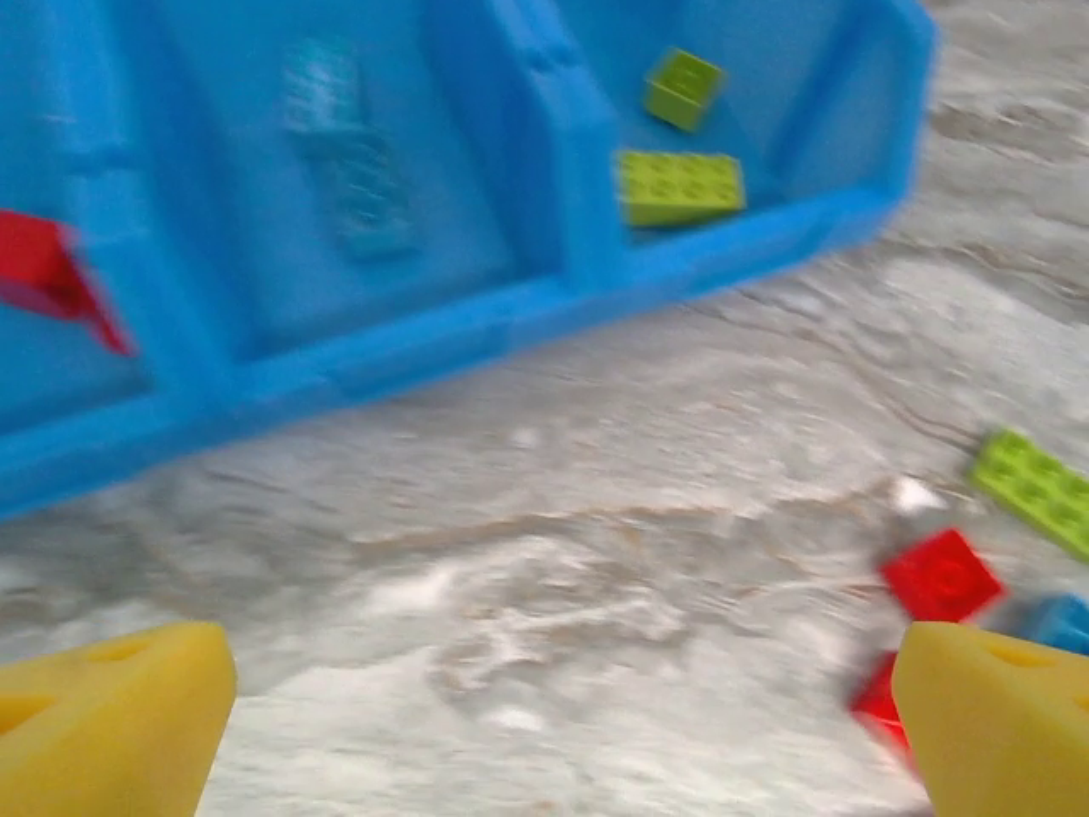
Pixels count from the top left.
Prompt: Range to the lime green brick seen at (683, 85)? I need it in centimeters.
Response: 36.4 cm

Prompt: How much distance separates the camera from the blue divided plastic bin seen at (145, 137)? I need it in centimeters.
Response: 22.8 cm

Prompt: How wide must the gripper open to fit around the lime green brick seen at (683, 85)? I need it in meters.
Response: 0.036 m

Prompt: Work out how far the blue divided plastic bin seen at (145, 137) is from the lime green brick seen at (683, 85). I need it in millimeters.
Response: 266 mm

